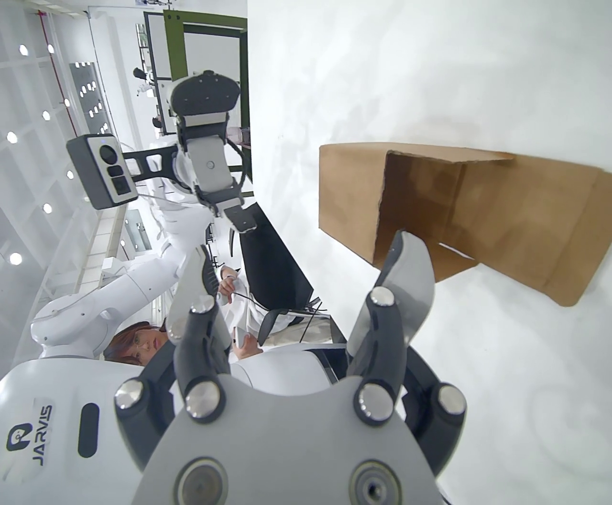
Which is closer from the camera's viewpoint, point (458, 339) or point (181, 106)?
point (181, 106)

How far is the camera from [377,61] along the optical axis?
0.217 meters

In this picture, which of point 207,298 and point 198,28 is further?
point 198,28

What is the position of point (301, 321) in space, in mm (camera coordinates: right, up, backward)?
(3, -341, -952)

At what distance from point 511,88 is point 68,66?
27.645 ft

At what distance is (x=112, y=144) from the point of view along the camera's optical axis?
208 mm

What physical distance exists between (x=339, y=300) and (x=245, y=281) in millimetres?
620

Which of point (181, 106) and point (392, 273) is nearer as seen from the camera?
point (392, 273)

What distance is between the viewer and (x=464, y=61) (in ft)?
0.494

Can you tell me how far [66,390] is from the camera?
0.939 feet

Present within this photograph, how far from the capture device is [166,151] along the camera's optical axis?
27.8cm

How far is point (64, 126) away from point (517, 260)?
27.502 feet

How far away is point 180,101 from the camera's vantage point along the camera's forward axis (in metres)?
0.179

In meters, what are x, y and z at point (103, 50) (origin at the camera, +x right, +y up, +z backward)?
(-4.650, 4.454, -4.832)

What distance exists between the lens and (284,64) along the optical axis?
377 mm

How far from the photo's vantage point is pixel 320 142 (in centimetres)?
33.7

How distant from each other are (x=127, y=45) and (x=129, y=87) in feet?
3.038
